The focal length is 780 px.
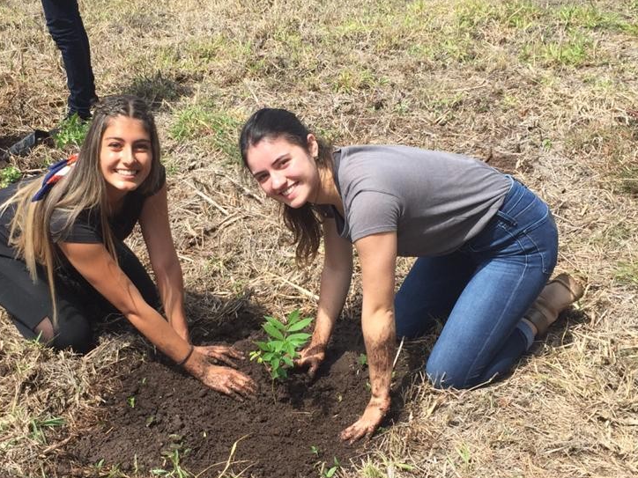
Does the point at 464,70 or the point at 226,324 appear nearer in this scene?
the point at 226,324

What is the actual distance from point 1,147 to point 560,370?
3603 millimetres

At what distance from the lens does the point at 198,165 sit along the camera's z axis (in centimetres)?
468

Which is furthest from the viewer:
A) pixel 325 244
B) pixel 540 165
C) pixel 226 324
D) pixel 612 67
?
pixel 612 67

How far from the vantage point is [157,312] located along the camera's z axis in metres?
3.11

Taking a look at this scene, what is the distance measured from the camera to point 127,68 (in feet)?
19.5

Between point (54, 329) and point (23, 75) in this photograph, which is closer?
point (54, 329)

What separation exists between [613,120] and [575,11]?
2089 mm

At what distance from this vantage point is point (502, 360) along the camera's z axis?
121 inches

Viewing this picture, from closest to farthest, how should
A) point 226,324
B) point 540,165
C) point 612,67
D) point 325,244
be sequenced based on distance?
point 325,244
point 226,324
point 540,165
point 612,67

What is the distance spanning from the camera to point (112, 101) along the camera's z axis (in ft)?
8.98

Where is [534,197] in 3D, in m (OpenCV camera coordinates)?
(0.80, -0.15, 3.04)

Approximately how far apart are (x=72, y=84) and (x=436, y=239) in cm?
311

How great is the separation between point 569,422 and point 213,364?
1.32 m

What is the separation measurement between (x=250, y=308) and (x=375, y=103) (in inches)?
90.0

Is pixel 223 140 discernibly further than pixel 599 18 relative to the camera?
No

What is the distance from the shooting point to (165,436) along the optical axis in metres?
2.77

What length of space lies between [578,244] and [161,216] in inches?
81.6

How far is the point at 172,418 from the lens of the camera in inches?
112

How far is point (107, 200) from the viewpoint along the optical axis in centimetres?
283

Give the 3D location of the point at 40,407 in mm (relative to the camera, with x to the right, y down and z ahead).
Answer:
(-1073, 648, 2883)

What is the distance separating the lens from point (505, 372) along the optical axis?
3128mm

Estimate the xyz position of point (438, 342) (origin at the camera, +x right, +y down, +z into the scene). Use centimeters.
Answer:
(45, 40, 302)
